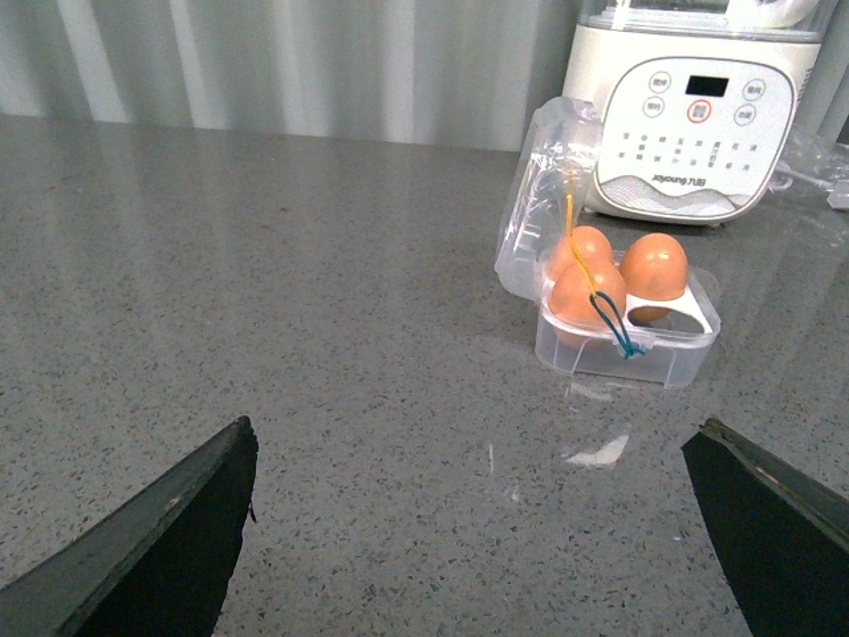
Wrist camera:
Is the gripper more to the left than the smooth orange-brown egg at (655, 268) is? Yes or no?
Yes
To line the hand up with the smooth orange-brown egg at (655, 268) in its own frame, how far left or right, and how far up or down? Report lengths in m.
Right 0.134 m and down 0.062 m
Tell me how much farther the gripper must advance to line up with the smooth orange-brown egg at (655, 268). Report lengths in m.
0.220 m
